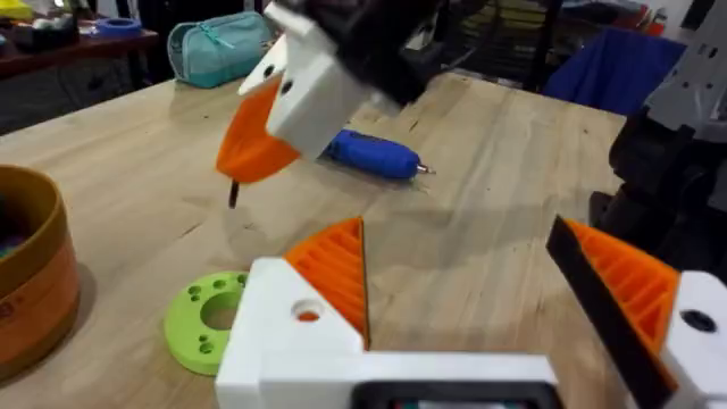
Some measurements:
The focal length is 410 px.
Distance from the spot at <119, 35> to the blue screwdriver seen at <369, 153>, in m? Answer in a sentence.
Between the blue screwdriver seen at <369, 153> and the spot at <119, 35>, the distance is 1.215 m.
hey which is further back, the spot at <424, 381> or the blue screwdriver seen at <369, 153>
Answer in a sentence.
Depth comparison of the spot at <424, 381> and the blue screwdriver seen at <369, 153>: the farther is the blue screwdriver seen at <369, 153>.
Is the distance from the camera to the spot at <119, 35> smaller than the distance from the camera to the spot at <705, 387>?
No.
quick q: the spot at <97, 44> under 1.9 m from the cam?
Yes.
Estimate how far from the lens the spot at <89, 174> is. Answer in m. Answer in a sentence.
Relative to the camera, the spot at <89, 174> sits at a depth of 0.468 m.
